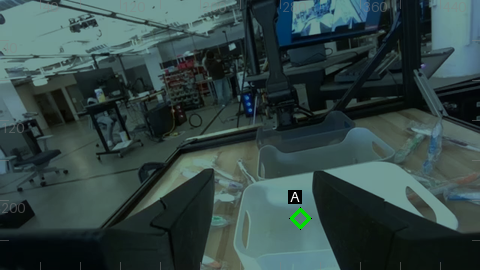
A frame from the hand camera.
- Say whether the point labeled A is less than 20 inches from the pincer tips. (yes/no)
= yes
